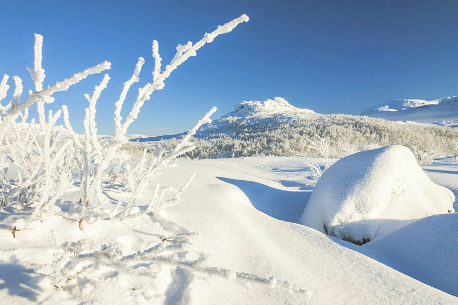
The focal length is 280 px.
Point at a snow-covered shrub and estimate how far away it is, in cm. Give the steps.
Position in the image: (122, 128)
Opposite edges: (79, 225), (243, 14)
Span in pixels = √((243 - 79)² + (225 - 14)²) = 267 px
Actual span ≈ 101.2 cm
Depth = focal length × actual span / span in pixels = 280 × 101.2 / 267 = 106.1 cm
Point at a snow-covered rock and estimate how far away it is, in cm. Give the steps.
Position in the image: (373, 196)
Opposite edges: (305, 208), (448, 189)
Span in pixels = √((448 - 305)² + (208 - 189)²) = 144 px
Actual span ≈ 125.9 cm
Depth = focal length × actual span / span in pixels = 280 × 125.9 / 144 = 244.8 cm
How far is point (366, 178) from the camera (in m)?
2.421
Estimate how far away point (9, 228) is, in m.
1.172
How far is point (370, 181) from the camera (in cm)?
239.5
